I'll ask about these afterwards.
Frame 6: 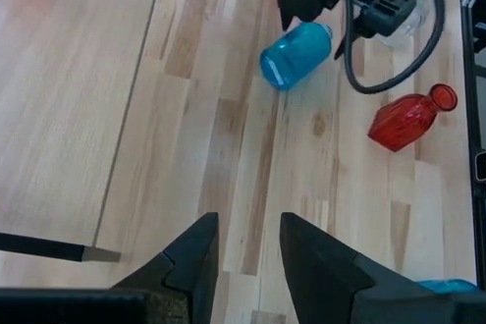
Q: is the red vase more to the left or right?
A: Right.
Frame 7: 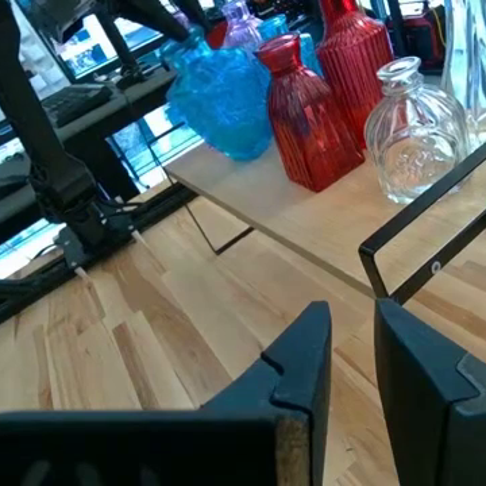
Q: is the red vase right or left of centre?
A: Right.
